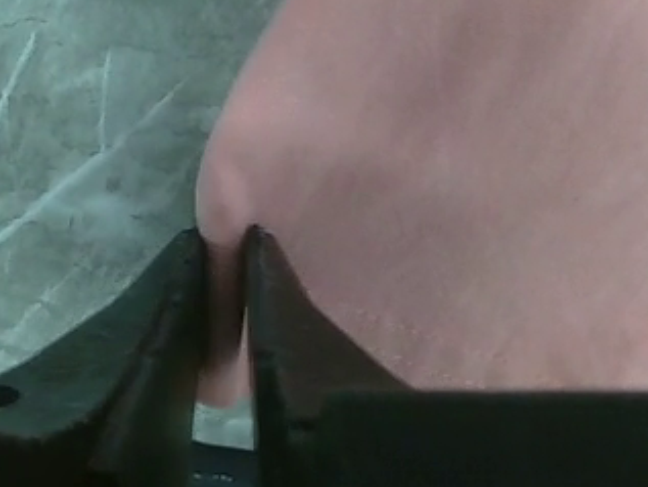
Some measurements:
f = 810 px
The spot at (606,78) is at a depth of 13.8 cm.
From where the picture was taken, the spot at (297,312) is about 10.6 cm away.
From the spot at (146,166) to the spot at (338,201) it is 3.5 cm.
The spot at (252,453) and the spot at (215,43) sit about 9.3 cm from each other.
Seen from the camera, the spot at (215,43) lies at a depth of 13.2 cm.
